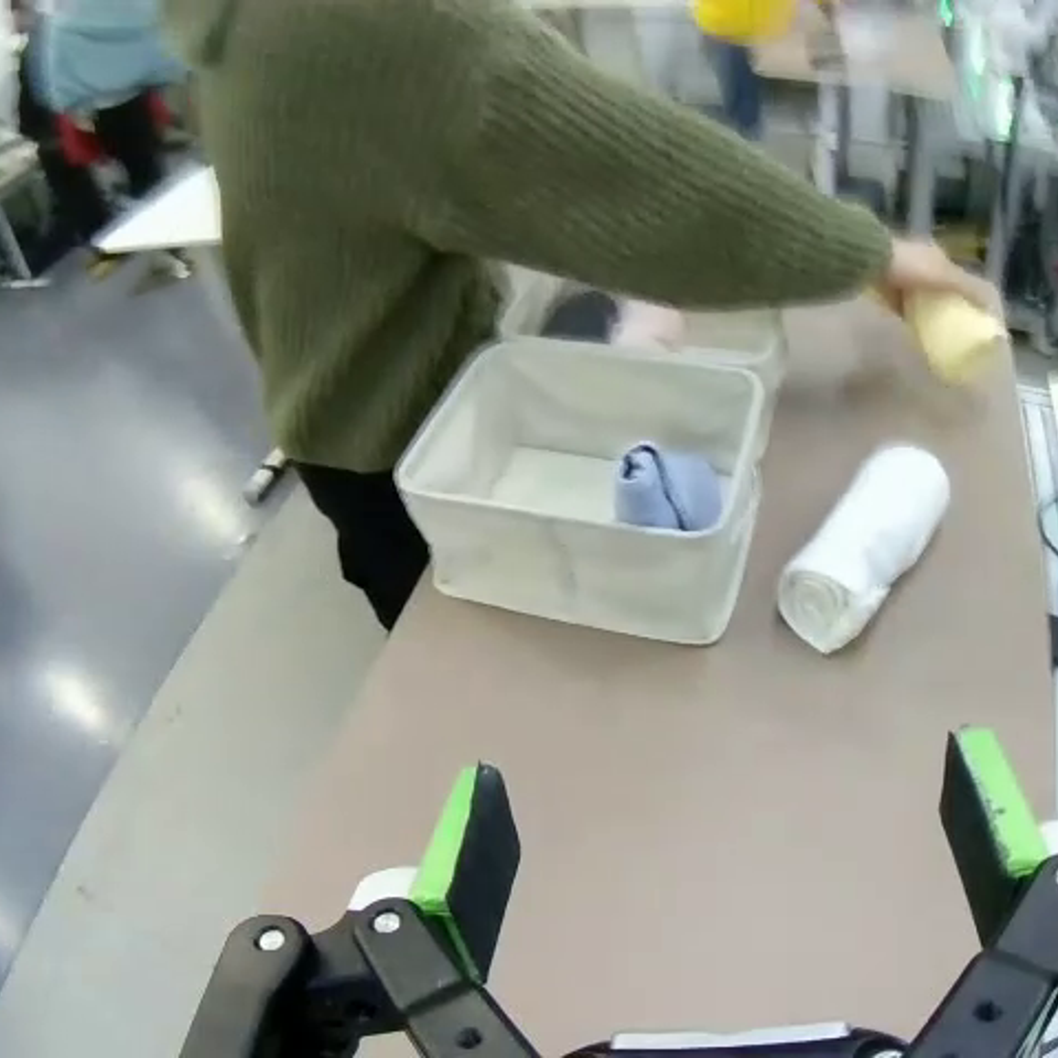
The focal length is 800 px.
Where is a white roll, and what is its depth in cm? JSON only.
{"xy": [878, 527], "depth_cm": 66.9}
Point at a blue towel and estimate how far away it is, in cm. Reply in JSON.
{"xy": [668, 490], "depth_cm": 60.3}
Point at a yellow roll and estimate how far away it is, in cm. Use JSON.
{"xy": [957, 336], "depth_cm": 80.5}
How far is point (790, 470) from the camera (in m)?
0.830
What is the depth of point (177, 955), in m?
1.242
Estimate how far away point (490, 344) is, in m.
0.772
